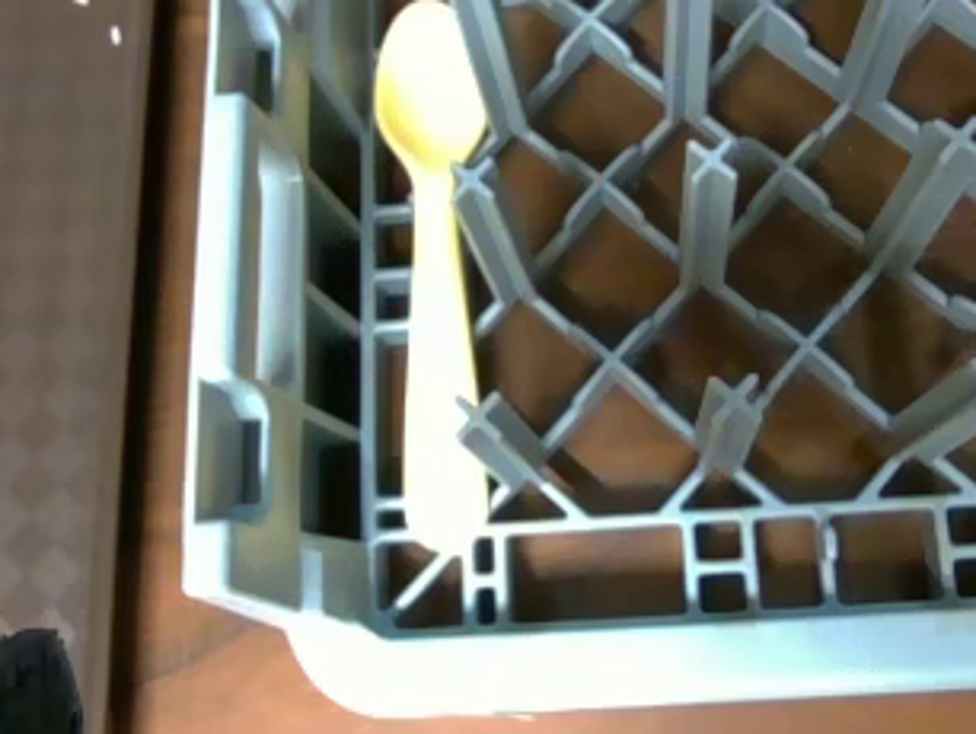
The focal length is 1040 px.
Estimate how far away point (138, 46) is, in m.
0.347
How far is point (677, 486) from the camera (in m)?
0.297
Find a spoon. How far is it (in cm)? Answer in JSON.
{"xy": [425, 97], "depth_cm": 30.2}
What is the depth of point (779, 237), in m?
0.309
